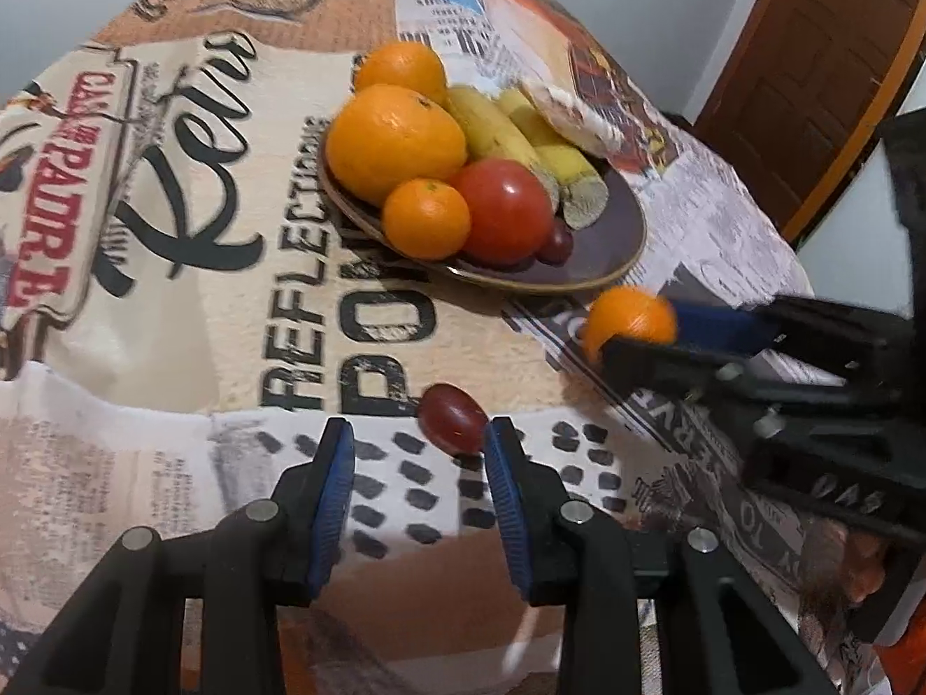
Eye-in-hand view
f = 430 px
If the photo is cropped starting at the upper edge, would the small dark red grape seen at (450, 417) be removed before the small orange seen at (426, 221)?
no

With y growing downward, would a filter keeping objects whose y is greater than the y of the small dark red grape seen at (450, 417) keep the small orange seen at (426, 221)?
no

